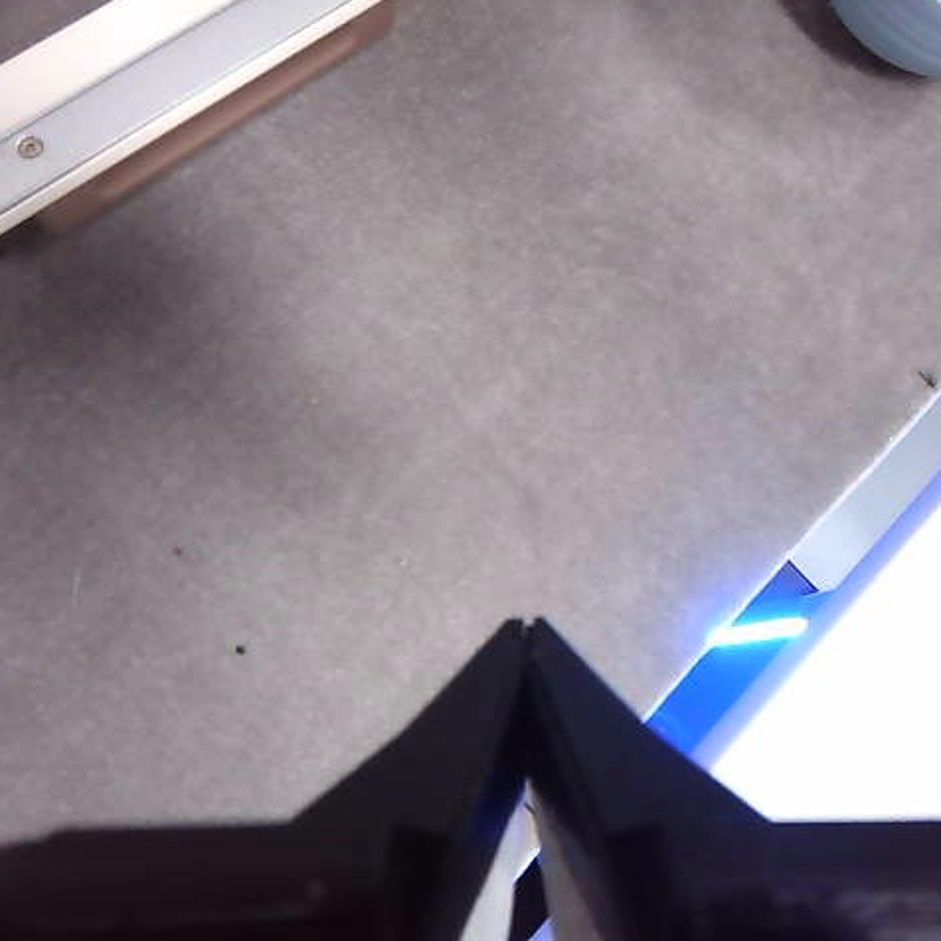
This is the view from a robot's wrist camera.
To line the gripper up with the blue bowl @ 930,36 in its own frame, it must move 102 mm up.
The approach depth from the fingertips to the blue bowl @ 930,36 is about 249 mm.
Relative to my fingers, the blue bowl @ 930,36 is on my right.
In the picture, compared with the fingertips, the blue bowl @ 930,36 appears higher.
